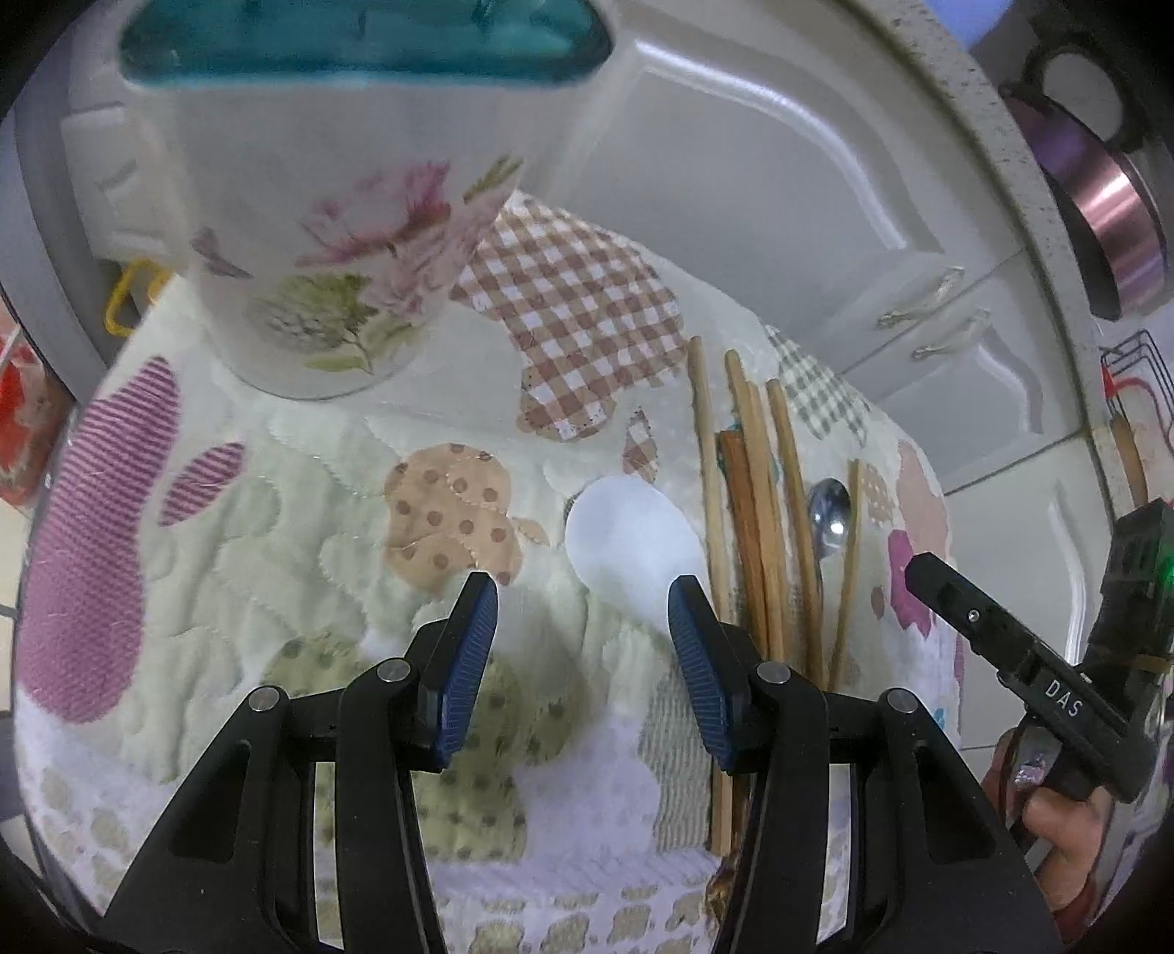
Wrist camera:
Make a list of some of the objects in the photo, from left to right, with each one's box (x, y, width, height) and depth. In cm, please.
1. wooden chopstick: [687, 336, 48, 520], 12.8 cm
2. wooden chopstick: [718, 431, 50, 227], 20.3 cm
3. wooden chopstick: [725, 349, 66, 312], 21.8 cm
4. wooden chopstick: [766, 379, 60, 310], 19.5 cm
5. metal spoon: [808, 478, 45, 120], 20.8 cm

